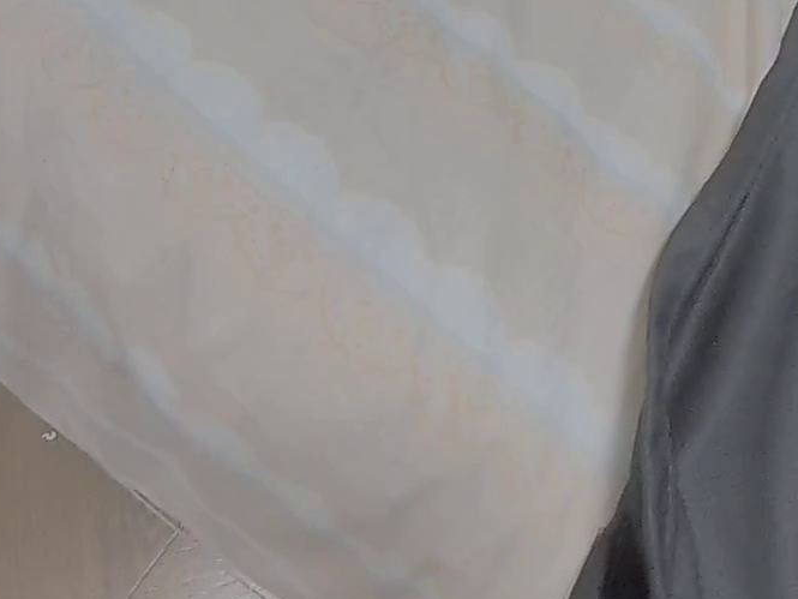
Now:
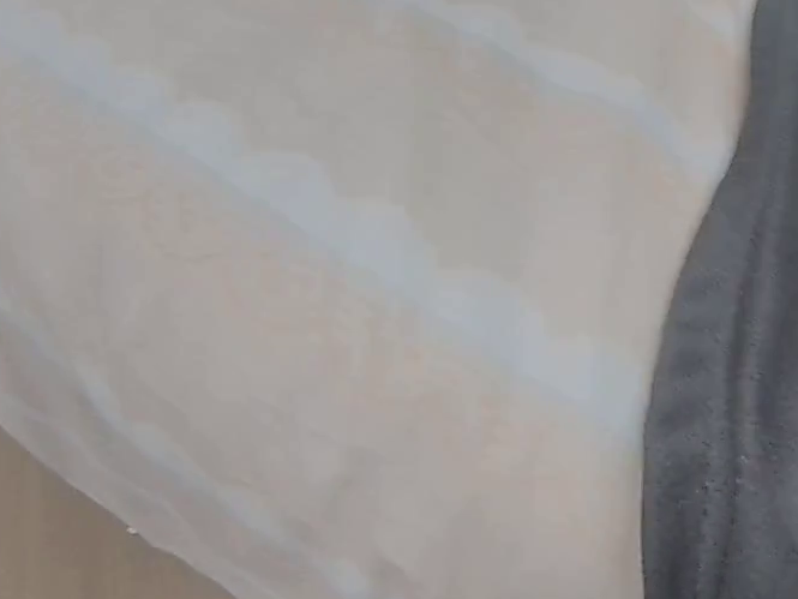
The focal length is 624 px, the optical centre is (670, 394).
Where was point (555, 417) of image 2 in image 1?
[592, 471]
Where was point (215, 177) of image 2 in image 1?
[310, 212]
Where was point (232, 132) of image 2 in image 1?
[325, 167]
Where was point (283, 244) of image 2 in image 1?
[378, 294]
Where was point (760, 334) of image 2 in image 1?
[747, 426]
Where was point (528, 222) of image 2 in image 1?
[581, 303]
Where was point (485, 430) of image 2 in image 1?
[539, 476]
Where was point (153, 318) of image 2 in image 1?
[243, 338]
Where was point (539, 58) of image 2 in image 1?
[594, 134]
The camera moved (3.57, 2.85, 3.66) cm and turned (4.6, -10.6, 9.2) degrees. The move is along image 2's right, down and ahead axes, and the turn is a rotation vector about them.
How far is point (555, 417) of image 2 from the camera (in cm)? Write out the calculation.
Same point in image 1: (592, 471)
Lens distortion: small
Corrected for the turn = (592, 471) rotated by (-4.6, 10.6, -9.2) degrees = (725, 524)
Parallax in x = 725 - 555 = 170 px
Pixels from centre = 725 - 670 = 55 px
Depth = (focal length · move right - pixels from centre · move ahead) / parallax = (624 · 3.57 - 55 · 3.66) / 170 = (2227.68 - 201.3) / 170 = 2026.38 / 170 = 11.9 cm
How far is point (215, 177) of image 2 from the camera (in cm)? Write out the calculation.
Same point in image 1: (310, 212)
Lens distortion: too large to triangulate
Depth ≈ 11.6 cm
